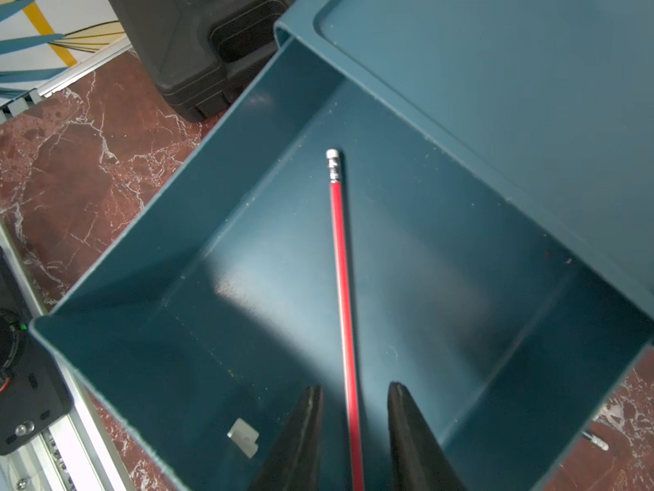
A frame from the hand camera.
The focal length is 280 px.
> Tell me whether the open drawer at 158,254 sits left of the fingers.
(1) No (2) Yes
2
> Tell me whether the open drawer at 158,254 is above or below the gripper axis in the wrist view, and how far. In cm, please. Roughly is fine.
Up 2 cm.
> Please tell me the depth of the open drawer at 158,254 as seen from the camera.
(1) 26 cm (2) 49 cm (3) 90 cm (4) 14 cm
4
